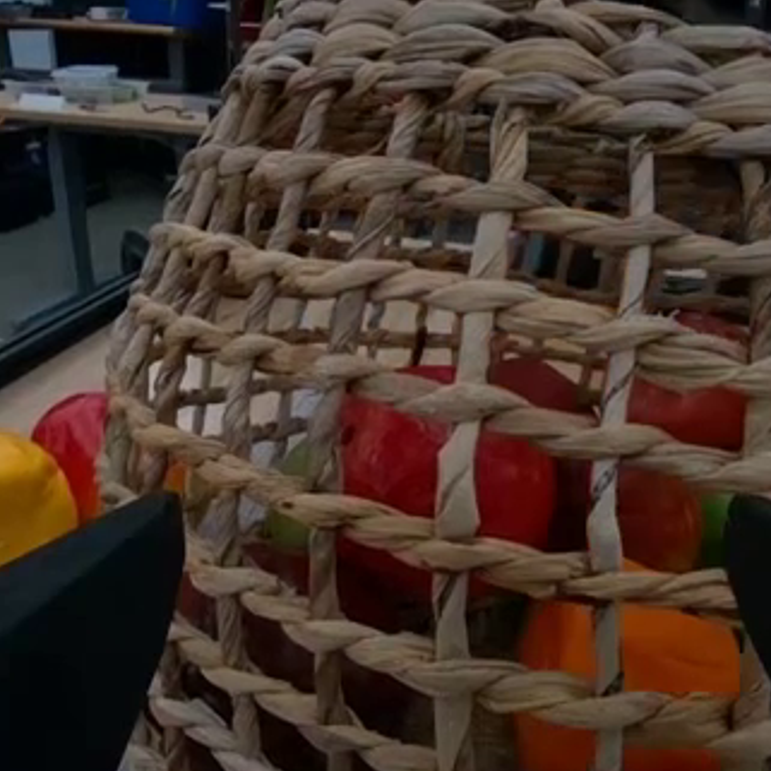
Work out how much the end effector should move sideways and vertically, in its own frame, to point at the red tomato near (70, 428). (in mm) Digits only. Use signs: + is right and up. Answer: [-169, -85]
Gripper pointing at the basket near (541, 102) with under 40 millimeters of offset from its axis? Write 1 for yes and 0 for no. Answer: 0
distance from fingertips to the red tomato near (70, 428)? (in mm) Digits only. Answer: 313
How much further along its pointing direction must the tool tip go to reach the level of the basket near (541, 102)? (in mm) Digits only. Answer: 53
